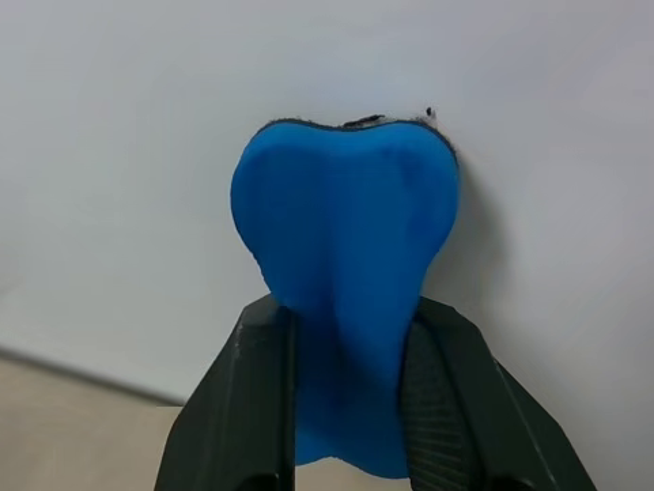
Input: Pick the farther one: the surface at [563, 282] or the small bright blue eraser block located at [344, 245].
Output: surface at [563, 282]
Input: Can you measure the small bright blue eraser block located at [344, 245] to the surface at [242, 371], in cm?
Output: 2.4
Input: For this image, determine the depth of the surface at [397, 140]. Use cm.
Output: 7.7
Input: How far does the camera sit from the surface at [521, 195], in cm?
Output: 9.7
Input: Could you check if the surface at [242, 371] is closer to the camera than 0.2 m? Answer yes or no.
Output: yes
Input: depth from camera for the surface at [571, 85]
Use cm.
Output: 8.5
